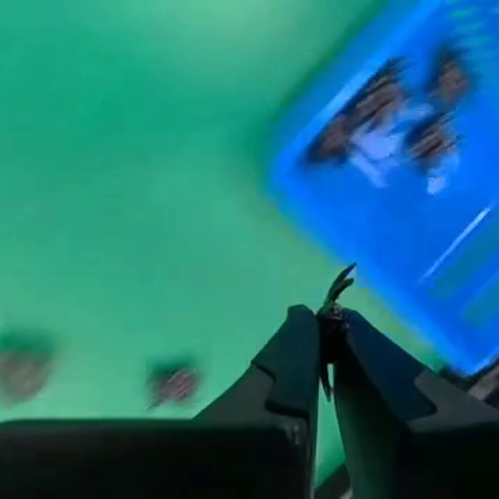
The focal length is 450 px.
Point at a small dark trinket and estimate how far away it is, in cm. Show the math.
Position in the image: (431, 139)
Endpoints: (408, 151), (451, 134)
Size in the image = sqrt((451 - 408)^2 + (151 - 134)^2) = 46 px
Actual size: about 2.1 cm
Distance from the camera = focal length * actual size / size in the image = 450 * 2.1 / 46 = 20.5 cm
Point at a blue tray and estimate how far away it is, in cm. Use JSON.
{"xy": [470, 230], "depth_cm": 21.4}
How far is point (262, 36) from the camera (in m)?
0.157
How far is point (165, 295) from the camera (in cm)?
18.5
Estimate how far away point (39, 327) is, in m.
0.174
